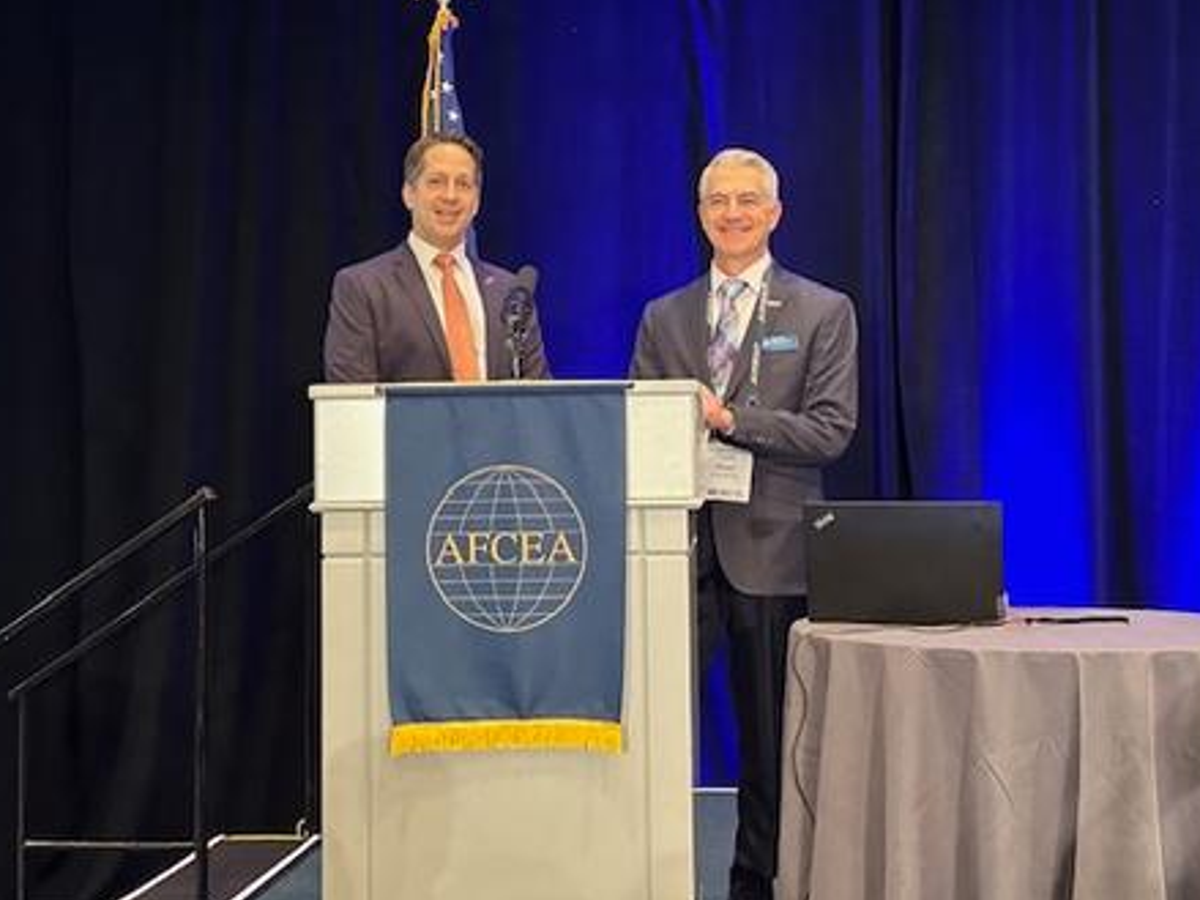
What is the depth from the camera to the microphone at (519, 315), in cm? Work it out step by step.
Edge pixels: (521, 266), (524, 379)
True span across the line of sight ≈ 18.3 cm
Span in pixels = √((524 - 521)² + (379 - 266)²) = 113 px
Focal length ≈ 1650 px
Depth = focal length · true span / span in pixels = 1650 · 18.3 / 113 = 267.2 cm
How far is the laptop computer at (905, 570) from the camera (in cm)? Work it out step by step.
Edge pixels: (805, 562), (1004, 562)
True span across the line of sight ≈ 35.6 cm
Span in pixels = 1004 - 805 = 199 px
Depth = focal length · true span / span in pixels = 1650 · 35.6 / 199 = 295.2 cm
